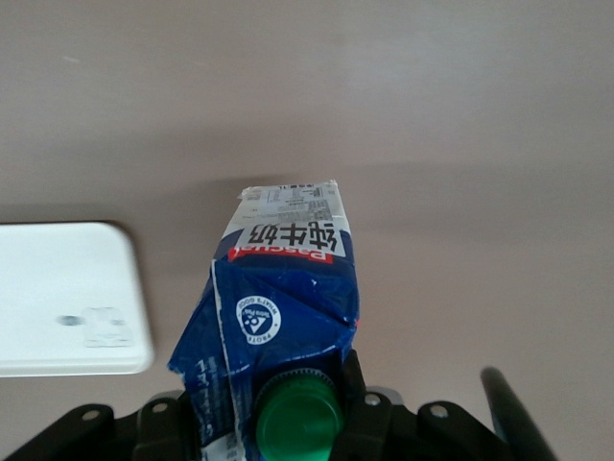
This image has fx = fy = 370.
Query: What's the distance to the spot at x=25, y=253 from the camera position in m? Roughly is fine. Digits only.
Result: 0.44
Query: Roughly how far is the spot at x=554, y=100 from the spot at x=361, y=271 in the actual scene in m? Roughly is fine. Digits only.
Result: 0.28
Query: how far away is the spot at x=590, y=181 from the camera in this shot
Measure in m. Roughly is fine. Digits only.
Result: 0.42
